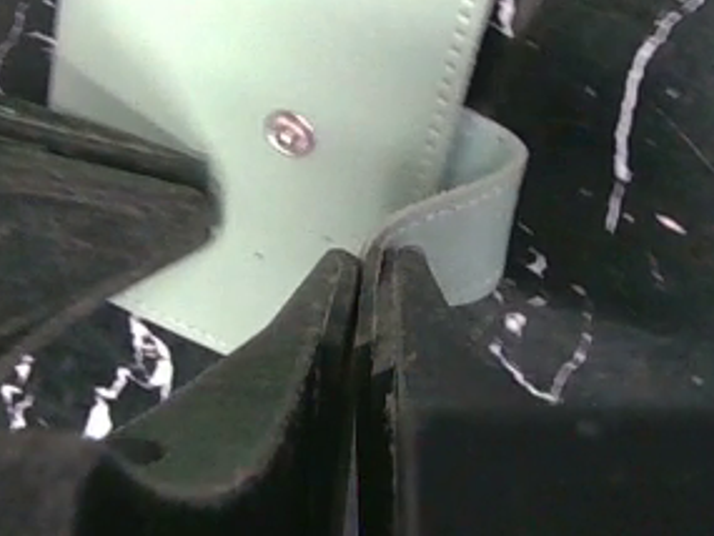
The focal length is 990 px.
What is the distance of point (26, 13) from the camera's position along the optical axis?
7.76 inches

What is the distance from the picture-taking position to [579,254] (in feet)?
0.577

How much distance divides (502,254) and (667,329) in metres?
0.032

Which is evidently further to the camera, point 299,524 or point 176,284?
point 176,284

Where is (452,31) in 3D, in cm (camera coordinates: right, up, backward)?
(1.5, 3.7, -14.9)

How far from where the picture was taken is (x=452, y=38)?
15.0 centimetres

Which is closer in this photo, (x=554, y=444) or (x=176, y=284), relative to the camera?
(x=554, y=444)

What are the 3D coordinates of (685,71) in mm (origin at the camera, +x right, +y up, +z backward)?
(53, 32, -154)

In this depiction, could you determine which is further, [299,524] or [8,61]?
[8,61]

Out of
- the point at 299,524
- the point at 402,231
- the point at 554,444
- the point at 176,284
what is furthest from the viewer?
the point at 176,284

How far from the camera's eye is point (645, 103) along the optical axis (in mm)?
158

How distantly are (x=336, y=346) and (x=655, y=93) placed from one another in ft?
0.249

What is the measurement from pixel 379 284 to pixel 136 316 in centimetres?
10.3

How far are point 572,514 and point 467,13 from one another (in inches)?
4.89

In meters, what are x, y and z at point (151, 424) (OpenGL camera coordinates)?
(-0.017, -0.013, -0.086)

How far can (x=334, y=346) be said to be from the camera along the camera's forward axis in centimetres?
11.4

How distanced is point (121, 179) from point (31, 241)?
1.7 cm

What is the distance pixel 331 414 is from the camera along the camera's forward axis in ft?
0.363

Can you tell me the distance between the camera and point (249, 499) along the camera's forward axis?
0.059 m

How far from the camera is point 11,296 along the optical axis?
6.36 inches

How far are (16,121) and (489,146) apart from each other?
3.02 inches

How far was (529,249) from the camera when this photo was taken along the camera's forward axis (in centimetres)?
17.9

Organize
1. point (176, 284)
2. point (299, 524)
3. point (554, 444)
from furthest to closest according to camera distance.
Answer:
1. point (176, 284)
2. point (299, 524)
3. point (554, 444)
